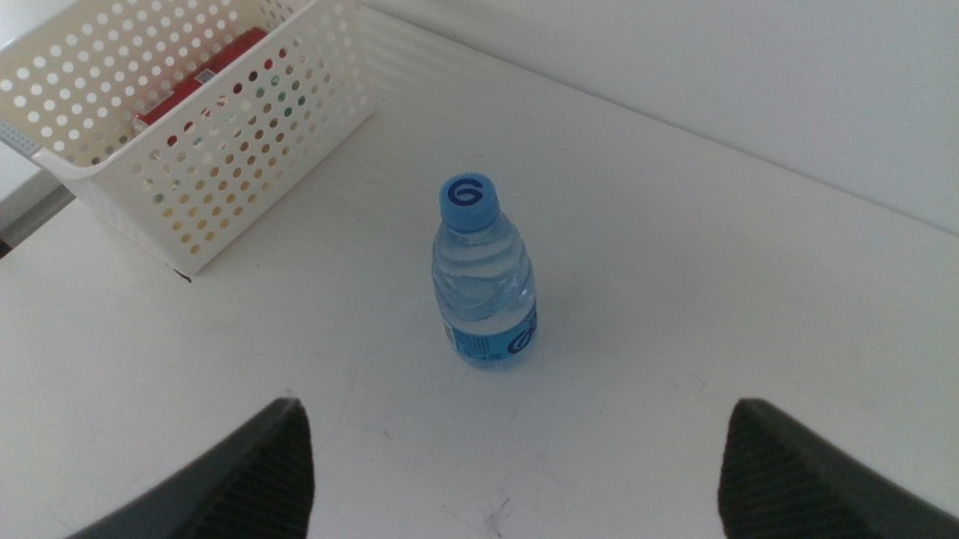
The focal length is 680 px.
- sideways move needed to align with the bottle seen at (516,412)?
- Something like 1.9 cm right.
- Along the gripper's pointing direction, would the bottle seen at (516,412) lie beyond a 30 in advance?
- No
